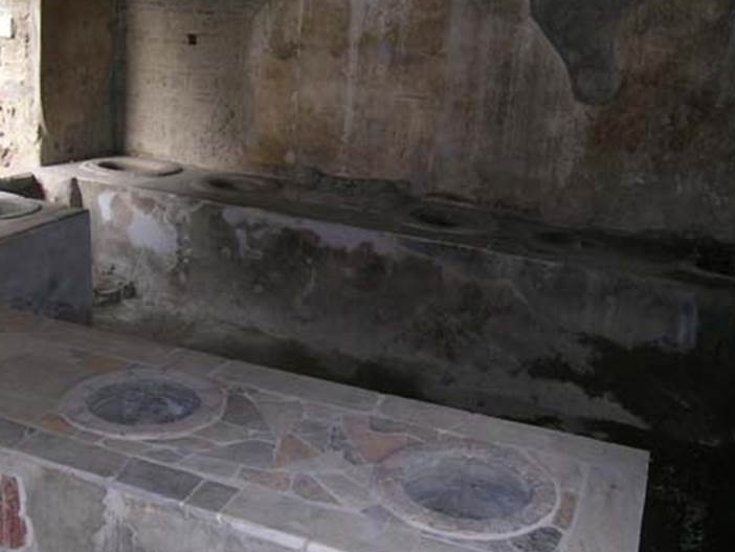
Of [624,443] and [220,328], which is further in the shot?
[220,328]

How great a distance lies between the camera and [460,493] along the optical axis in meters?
2.89

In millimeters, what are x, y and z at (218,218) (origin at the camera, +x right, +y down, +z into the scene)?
(-1076, -415, 6208)

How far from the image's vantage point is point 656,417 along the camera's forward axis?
17.8ft

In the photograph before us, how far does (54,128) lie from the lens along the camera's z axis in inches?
273

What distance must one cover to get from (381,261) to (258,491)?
10.8 ft

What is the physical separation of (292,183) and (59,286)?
236 centimetres

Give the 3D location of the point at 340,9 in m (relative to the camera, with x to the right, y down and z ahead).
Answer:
(-0.21, -2.03, 6.68)

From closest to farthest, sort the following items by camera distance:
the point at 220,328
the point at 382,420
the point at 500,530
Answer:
the point at 500,530
the point at 382,420
the point at 220,328

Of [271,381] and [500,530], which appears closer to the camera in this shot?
[500,530]

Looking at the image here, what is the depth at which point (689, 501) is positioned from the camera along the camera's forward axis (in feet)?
15.3

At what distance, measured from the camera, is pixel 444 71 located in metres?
6.50

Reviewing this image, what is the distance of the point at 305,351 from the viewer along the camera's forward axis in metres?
6.07

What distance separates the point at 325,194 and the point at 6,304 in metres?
2.76

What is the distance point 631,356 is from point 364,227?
1911mm

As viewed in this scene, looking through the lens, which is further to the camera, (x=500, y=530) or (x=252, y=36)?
(x=252, y=36)

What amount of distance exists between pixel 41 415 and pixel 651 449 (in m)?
3.66

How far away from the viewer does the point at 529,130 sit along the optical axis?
6.39m

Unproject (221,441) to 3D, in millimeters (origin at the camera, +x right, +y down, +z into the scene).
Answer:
(-510, 578, 2984)

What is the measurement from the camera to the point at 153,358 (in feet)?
11.8

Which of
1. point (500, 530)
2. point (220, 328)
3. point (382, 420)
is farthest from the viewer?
point (220, 328)

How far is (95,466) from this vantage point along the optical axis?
269 centimetres

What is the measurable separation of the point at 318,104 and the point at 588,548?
4976mm
